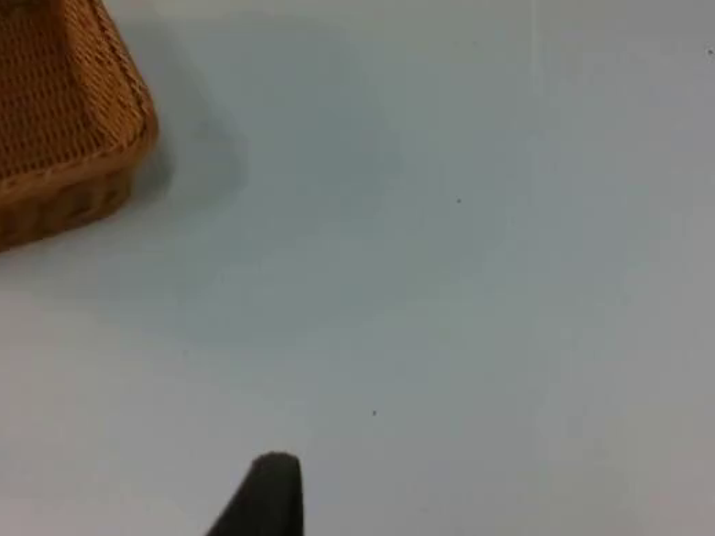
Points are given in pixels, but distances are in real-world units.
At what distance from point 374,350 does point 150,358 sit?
124 millimetres

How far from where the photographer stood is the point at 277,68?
0.64m

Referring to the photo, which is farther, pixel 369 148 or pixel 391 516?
pixel 369 148

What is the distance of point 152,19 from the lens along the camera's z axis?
688 mm

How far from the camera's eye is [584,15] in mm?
686

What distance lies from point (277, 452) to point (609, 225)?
254 millimetres

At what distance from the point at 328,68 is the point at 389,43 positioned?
0.186ft

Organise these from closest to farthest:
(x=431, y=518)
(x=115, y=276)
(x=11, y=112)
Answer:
1. (x=431, y=518)
2. (x=115, y=276)
3. (x=11, y=112)

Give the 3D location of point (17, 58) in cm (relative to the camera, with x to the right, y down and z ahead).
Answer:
(-25.6, -15.8, 63.6)

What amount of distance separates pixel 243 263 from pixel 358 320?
0.08 metres

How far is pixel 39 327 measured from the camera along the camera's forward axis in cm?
47.8

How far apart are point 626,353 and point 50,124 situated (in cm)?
40.8

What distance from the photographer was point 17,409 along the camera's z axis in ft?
1.45

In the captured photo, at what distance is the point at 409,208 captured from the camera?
54.1cm

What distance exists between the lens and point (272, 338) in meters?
0.47

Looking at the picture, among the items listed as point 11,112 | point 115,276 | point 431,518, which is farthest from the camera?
point 11,112

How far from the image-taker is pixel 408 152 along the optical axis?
578 mm

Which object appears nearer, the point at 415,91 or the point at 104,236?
the point at 104,236

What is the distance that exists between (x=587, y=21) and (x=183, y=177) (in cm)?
34.9

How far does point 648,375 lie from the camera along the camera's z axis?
0.46 meters

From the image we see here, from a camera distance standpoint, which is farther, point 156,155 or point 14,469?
point 156,155

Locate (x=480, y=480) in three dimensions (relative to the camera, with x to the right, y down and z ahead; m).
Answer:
(0.061, 0.105, 0.416)

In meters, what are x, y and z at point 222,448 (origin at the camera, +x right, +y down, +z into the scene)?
(-0.069, 0.093, 0.427)
